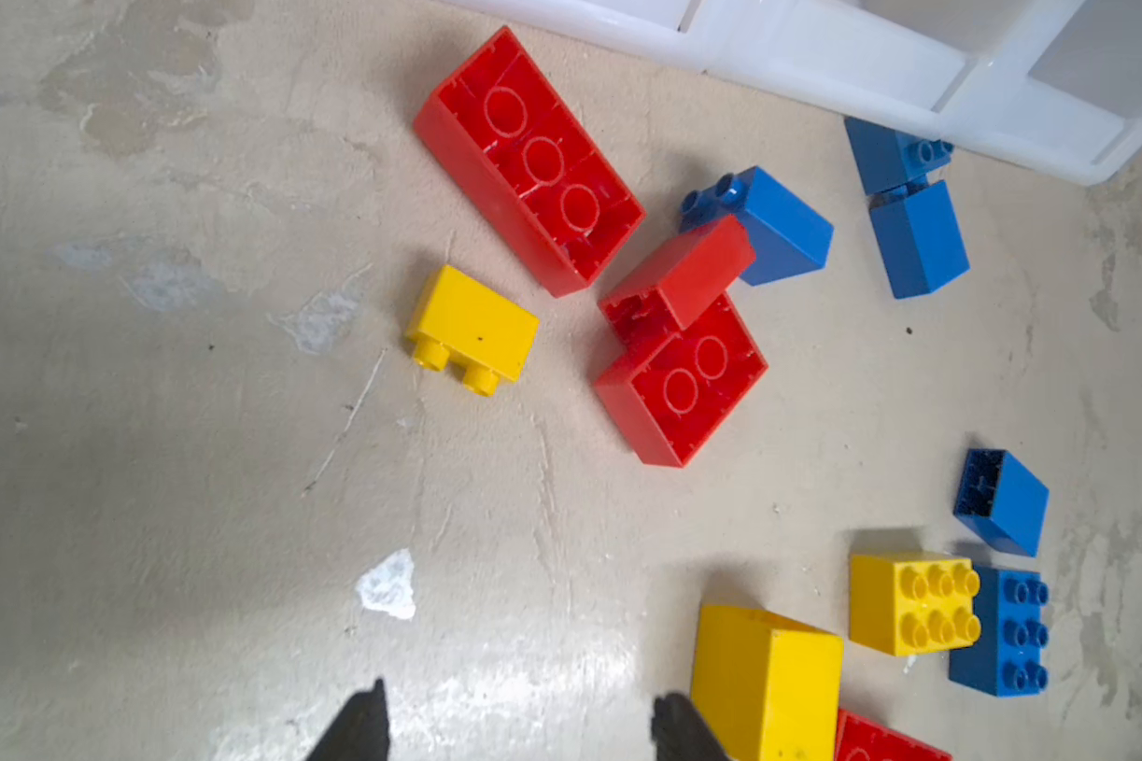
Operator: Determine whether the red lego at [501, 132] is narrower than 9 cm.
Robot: Yes
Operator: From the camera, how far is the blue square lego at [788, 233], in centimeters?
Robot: 20.2
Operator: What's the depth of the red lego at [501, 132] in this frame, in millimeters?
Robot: 171
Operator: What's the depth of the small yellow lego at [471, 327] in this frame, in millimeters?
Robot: 172
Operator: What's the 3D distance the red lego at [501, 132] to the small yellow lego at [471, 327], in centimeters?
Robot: 5.0
